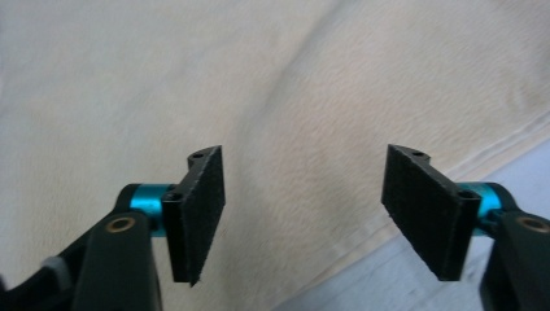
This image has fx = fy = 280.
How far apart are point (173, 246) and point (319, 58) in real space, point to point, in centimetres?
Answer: Around 15.7 cm
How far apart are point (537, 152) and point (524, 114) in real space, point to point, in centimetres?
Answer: Around 2.5 cm
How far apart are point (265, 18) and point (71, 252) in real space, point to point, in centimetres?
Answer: Around 19.9 cm
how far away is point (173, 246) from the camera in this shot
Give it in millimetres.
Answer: Around 69 mm
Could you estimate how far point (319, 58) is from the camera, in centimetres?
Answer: Around 18.8 cm
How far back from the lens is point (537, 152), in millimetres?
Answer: Around 146 mm
